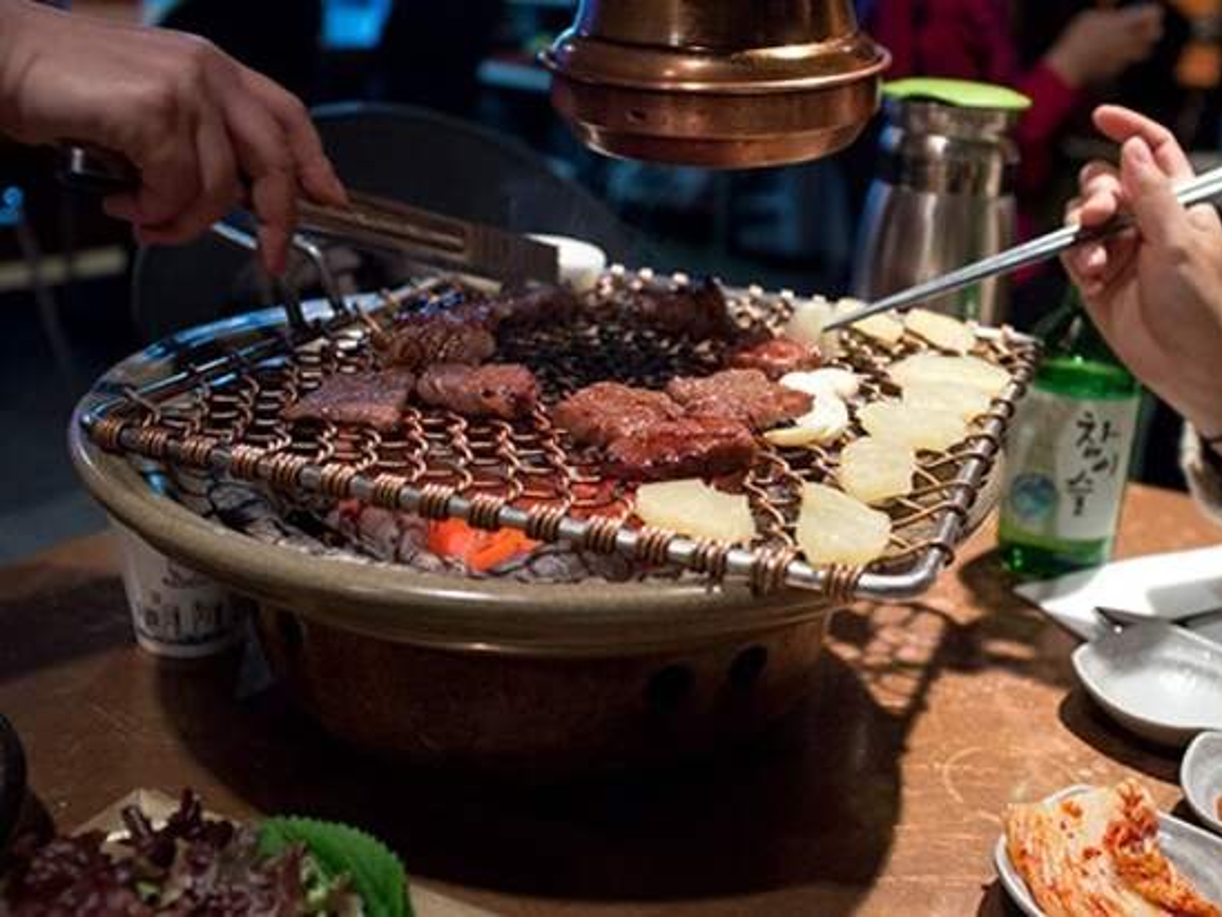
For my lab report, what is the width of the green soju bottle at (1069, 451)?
approximately 5.6 cm
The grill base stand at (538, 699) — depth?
approximately 75.5 cm
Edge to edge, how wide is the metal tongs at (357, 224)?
approximately 3.5 cm
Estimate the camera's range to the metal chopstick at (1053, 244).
approximately 91.1 cm
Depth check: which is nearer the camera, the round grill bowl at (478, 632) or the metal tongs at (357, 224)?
the round grill bowl
